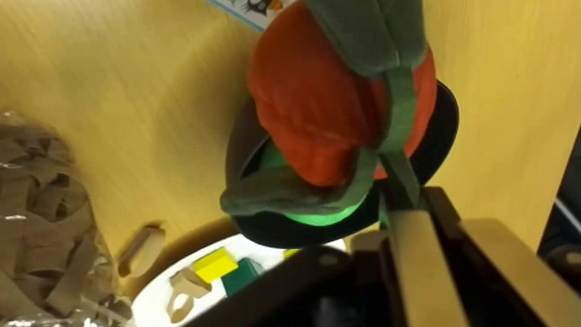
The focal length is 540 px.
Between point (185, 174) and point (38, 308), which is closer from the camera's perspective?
point (38, 308)

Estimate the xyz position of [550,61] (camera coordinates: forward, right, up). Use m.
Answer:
(0.468, 0.231, 0.091)

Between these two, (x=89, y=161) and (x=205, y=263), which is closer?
(x=89, y=161)

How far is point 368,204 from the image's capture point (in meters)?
0.41

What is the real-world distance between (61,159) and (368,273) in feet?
0.86

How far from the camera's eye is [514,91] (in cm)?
48.3

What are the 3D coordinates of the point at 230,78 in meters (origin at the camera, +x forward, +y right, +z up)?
(0.358, -0.039, 0.056)

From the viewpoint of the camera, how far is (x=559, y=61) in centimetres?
47.3

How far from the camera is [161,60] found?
1.073 feet

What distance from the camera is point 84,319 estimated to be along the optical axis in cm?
28.9

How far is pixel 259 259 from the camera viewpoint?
1.764ft

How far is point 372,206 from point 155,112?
173mm

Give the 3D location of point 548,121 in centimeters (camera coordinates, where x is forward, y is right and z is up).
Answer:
(54.3, 26.4, 4.3)

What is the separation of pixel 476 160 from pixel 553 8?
0.18 metres

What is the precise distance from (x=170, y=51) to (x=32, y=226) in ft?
0.40

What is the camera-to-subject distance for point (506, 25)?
41.4 centimetres

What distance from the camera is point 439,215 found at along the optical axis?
14.8 centimetres

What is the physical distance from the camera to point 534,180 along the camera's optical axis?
63.1 cm

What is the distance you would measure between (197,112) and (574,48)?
33.7 centimetres

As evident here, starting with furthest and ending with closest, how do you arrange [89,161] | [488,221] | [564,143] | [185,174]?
1. [564,143]
2. [185,174]
3. [89,161]
4. [488,221]

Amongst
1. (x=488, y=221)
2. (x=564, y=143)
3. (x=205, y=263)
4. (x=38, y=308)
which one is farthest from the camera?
(x=564, y=143)

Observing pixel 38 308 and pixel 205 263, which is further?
pixel 205 263

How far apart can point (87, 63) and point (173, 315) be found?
0.32m
